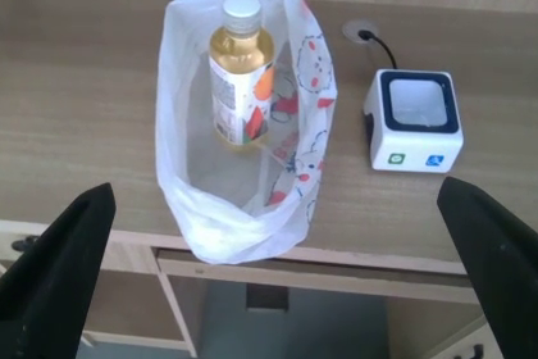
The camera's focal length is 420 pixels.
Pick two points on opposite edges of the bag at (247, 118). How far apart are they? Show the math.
Real span ≈ 17.8 cm
Edge pixels: (156, 116), (330, 121)
Apparent span = √((330 - 156)² + (121 - 116)²) = 174 px
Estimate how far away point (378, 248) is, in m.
0.446
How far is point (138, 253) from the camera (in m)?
0.528
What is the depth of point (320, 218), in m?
0.462
